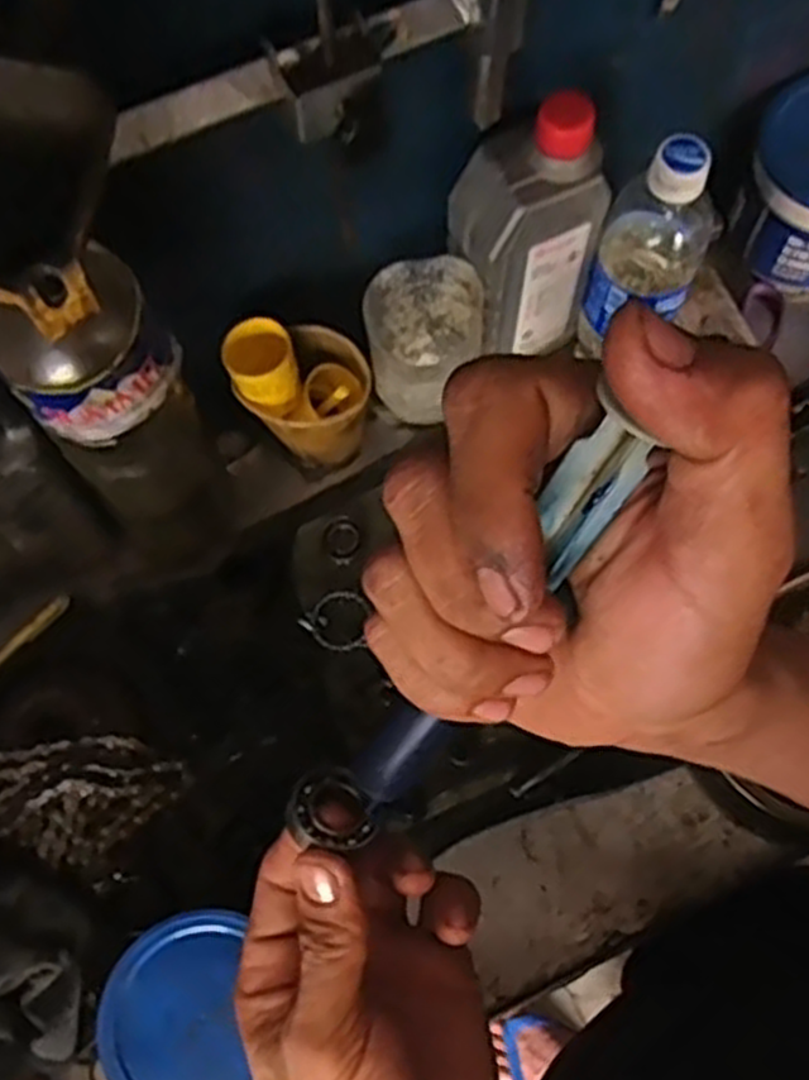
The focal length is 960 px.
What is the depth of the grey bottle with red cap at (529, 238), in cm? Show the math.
Edge pixels: (512, 125), (554, 351)
Real size ≈ 13.8 cm
Size in the image = √((554 − 512)² + (351 − 125)²) = 230 px
Distance from the camera = focal length × real size ÷ size in the image = 960 × 13.8 ÷ 230 = 57.6 cm
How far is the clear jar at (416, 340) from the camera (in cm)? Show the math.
Edge pixels: (424, 257), (424, 427)
Real size ≈ 10.8 cm
Size in the image = 427 − 257 = 170 px
Distance from the camera = focal length × real size ÷ size in the image = 960 × 10.8 ÷ 170 = 61.0 cm
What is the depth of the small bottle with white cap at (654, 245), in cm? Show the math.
Edge pixels: (691, 133), (595, 358)
Real size ≈ 14.8 cm
Size in the image = √((691 − 595)² + (358 − 133)²) = 245 px
Distance from the camera = focal length × real size ÷ size in the image = 960 × 14.8 ÷ 245 = 58.0 cm
